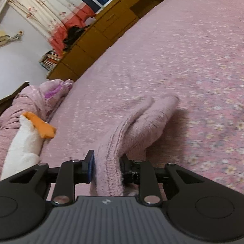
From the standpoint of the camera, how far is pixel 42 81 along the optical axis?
2267mm

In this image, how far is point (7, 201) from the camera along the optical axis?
0.043 metres

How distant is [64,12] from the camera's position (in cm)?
188.0

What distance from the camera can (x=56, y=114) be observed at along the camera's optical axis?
1145mm

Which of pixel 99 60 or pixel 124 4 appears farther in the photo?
pixel 124 4

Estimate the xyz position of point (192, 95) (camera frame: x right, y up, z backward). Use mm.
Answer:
(112, 40, -223)

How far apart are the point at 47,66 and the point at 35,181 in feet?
9.501

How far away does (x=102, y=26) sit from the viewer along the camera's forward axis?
186.4cm

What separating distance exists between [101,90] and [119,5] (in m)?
1.827

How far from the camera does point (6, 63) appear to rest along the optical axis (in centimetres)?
174.8

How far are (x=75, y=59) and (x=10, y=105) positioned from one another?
1.225m

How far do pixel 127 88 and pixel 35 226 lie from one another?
0.416 m

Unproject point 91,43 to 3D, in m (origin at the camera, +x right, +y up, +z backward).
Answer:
(-0.432, 1.149, -2.021)

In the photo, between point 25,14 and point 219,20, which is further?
point 25,14

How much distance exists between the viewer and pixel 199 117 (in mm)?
190

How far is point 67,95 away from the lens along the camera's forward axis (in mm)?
1407

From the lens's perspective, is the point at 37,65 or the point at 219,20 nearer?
the point at 219,20
